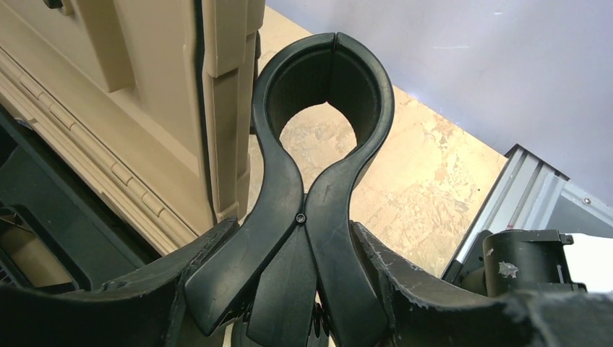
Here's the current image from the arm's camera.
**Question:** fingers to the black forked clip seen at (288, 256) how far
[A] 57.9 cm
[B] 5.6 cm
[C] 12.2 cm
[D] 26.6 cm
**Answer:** [B] 5.6 cm

